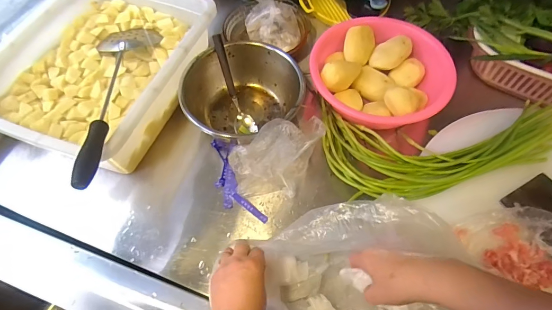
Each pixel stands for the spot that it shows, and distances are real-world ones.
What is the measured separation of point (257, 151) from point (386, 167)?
0.21 metres

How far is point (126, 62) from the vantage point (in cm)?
59.9

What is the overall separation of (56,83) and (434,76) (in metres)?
0.65

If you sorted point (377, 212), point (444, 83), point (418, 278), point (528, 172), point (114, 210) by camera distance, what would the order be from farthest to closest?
point (114, 210), point (444, 83), point (528, 172), point (377, 212), point (418, 278)

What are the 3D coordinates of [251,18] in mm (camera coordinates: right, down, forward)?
(-48, -273, 681)

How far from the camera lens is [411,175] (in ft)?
1.74

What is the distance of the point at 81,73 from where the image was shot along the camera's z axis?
0.58 metres

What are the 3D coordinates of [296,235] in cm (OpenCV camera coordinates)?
(2.9, 11.4, 48.6)

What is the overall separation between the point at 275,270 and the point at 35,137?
37.3cm

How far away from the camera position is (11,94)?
0.55 m

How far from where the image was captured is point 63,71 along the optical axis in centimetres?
58.1

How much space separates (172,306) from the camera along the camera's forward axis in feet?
1.57

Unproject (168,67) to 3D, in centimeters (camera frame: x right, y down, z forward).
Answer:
(-16.4, -13.3, 51.9)

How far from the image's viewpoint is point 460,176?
515mm

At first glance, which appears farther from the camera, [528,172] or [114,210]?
[114,210]

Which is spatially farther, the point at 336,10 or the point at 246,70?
the point at 336,10

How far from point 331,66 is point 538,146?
0.35m

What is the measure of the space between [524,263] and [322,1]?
603 millimetres

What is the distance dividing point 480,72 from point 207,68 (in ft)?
1.67

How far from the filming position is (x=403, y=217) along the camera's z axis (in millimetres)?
442

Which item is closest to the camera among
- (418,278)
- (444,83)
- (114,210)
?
(418,278)

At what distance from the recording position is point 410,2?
0.69 meters

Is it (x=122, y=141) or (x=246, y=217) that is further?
(x=246, y=217)
